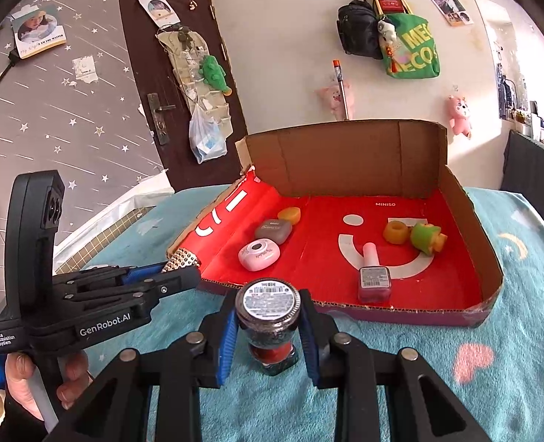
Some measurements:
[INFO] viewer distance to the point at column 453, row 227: 23.0 cm
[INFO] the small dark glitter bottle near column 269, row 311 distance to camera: 9.5 cm
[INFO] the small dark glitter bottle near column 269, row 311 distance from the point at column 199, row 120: 116.3 cm
